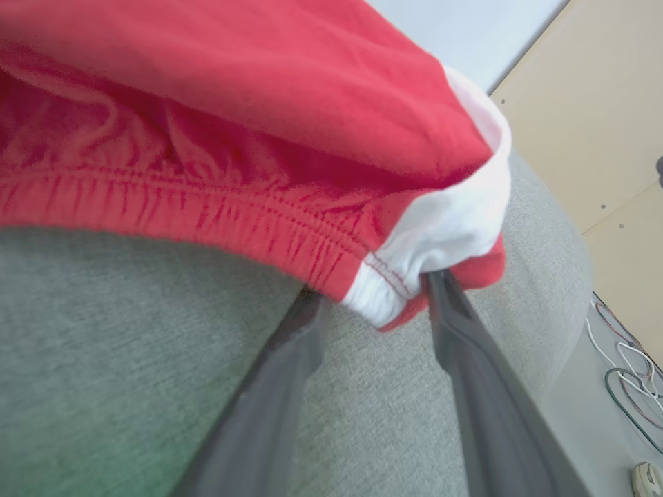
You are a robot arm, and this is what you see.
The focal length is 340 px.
The picture puts the spot at pixel x=54, y=357 at a depth of 8.5 cm.
In the depth comparison of the spot at pixel x=626, y=65 and the spot at pixel x=116, y=335, the closer one is the spot at pixel x=116, y=335.
Measured from the camera, the beige board at x=659, y=90 is 75.0 cm away.
For the spot at pixel x=449, y=36 versus the spot at pixel x=368, y=456, the deeper object is the spot at pixel x=449, y=36.
Of the two, the spot at pixel x=530, y=326 and the spot at pixel x=575, y=104, the farther is the spot at pixel x=575, y=104.
